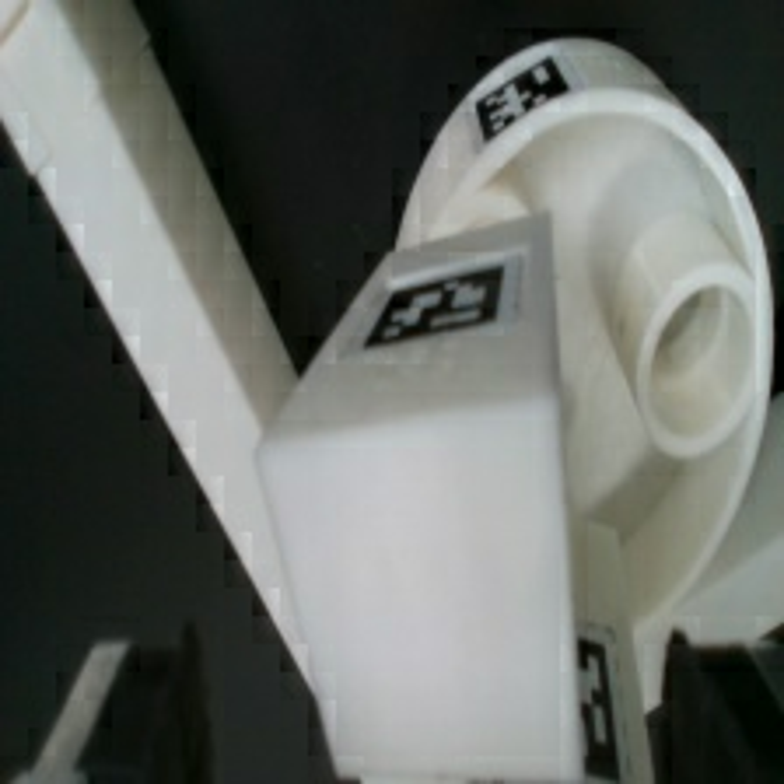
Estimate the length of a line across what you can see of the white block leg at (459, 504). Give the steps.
Actual size ≈ 3.3 cm
Edges: (274, 516), (560, 499)
Apparent size = √((560 - 274)² + (516 - 499)²) = 287 px
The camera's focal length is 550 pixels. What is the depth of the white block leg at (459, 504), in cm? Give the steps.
Depth = focal length × actual size / apparent size = 550 × 3.3 / 287 = 6.3 cm
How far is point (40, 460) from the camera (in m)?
0.18
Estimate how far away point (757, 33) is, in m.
0.15
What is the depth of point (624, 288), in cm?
15.3
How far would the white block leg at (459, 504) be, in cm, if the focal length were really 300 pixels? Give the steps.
Depth = focal length × actual size / apparent size = 300 × 3.3 / 287 = 3.4 cm
